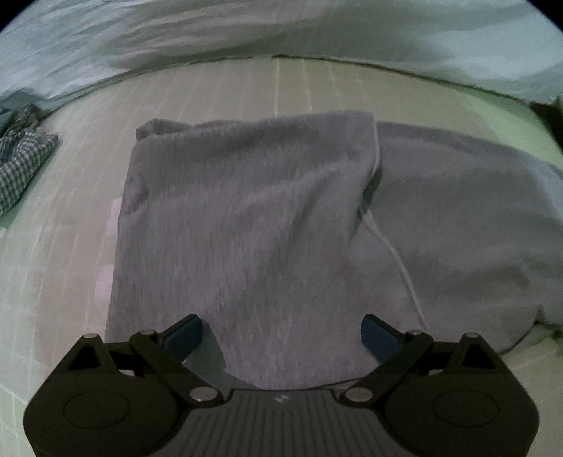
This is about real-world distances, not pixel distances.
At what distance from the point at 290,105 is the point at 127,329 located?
0.844 feet

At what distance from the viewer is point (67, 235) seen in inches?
7.24

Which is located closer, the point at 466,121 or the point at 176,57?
the point at 466,121

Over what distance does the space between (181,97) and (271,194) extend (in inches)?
8.31

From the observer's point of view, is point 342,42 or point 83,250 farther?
point 342,42

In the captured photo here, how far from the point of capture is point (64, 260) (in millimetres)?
173

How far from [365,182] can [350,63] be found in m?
0.267

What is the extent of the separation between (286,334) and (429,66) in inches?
16.35

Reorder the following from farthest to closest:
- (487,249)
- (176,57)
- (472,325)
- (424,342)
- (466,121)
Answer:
(176,57) → (466,121) → (487,249) → (472,325) → (424,342)

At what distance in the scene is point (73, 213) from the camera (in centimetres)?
19.6

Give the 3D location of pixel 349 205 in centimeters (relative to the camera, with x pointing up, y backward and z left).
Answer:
(3.4, -17.5, -4.7)

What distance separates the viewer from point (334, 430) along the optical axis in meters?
0.047

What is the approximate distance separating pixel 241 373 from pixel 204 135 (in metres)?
0.168

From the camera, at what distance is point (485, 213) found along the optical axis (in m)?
0.188

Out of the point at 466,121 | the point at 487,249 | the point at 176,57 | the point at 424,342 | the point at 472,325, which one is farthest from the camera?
the point at 176,57

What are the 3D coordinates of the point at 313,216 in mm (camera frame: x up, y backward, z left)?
(26, -173, -22)

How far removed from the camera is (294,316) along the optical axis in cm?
15.2

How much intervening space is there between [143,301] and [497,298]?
26.3 cm

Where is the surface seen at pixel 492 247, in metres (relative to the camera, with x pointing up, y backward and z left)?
(0.006, -0.174, -0.184)

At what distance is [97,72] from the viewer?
0.282 m

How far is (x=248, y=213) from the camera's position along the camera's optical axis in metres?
0.179

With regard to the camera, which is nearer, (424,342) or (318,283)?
(424,342)

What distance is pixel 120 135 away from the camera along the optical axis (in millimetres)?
244
